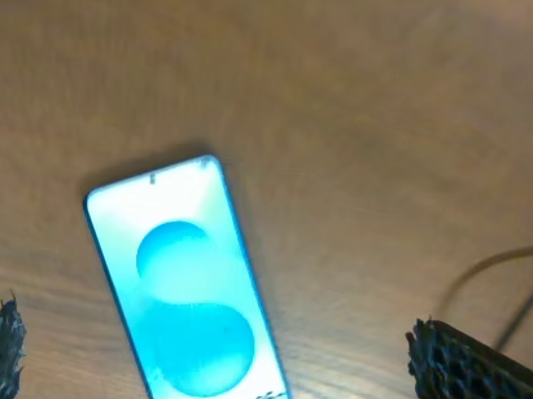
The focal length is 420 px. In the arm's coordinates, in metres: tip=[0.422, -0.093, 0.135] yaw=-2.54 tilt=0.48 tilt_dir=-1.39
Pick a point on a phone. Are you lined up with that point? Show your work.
Phone: pixel (160, 215)
Going straight down, the gripper lands at: (170, 249)
Offset right in the picture ≈ -0.006 m
Offset up in the picture ≈ 0.018 m
Picture right, in the arm's axes = (cos(yaw), sin(yaw)) = (cos(-2.54), sin(-2.54)) = (-0.824, -0.566)
Picture up, in the arm's axes = (-sin(yaw), cos(yaw)) = (0.566, -0.824)
Move = offset right * picture right + offset up * picture up = -0.006 * (-0.824, -0.566) + 0.018 * (0.566, -0.824) = (0.015, -0.011) m
Target = tip + move = (0.422, -0.093) + (0.015, -0.011) = (0.437, -0.104) m
Length of the move = sqrt(0.015^2 + (-0.011)^2) = 0.019 m
Lined up (within 0.02 m)? 0.019 < 0.02, so yes
